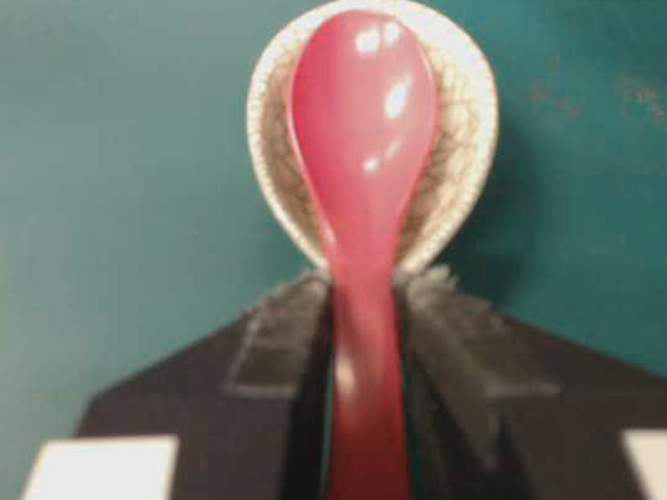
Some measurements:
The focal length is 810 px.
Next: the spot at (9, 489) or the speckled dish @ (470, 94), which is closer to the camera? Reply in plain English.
The spot at (9, 489).

